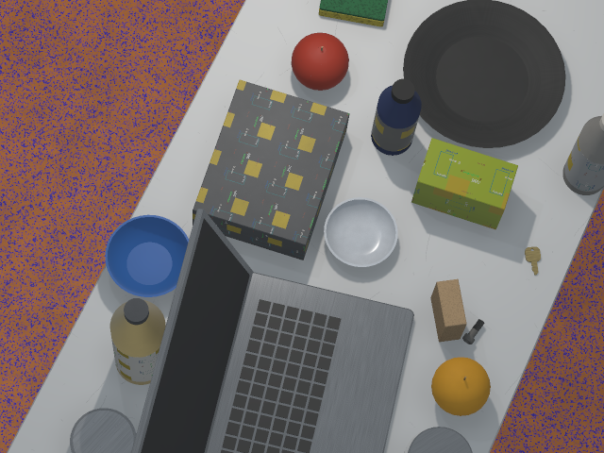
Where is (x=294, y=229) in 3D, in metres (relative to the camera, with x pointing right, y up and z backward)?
(-0.009, -0.004, -2.475)

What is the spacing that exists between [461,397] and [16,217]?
3.681 feet

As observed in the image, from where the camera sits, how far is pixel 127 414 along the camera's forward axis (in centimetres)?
244.2

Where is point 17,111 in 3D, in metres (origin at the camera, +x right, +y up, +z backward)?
(-0.502, 0.202, -3.321)

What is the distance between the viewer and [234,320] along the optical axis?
245.9cm

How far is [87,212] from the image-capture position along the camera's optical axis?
128.46 inches

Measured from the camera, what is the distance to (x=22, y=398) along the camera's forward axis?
123.79 inches

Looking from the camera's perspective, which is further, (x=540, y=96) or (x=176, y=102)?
(x=176, y=102)

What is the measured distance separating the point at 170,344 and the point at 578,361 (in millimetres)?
1137

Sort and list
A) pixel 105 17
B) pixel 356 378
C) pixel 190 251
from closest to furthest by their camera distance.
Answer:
pixel 190 251 < pixel 356 378 < pixel 105 17

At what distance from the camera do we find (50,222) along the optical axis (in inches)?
128.09

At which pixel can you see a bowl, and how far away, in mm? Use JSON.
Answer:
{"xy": [360, 232], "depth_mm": 2540}

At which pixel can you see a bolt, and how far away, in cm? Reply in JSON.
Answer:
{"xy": [473, 332], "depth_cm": 249.1}

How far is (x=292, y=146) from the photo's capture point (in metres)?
2.515

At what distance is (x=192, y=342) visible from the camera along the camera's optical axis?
7.671 ft

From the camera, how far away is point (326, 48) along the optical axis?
2.555 meters

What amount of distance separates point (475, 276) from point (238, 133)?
37.2 cm

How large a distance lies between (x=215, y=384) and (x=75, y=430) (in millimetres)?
188

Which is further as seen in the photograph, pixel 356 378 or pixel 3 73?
pixel 3 73
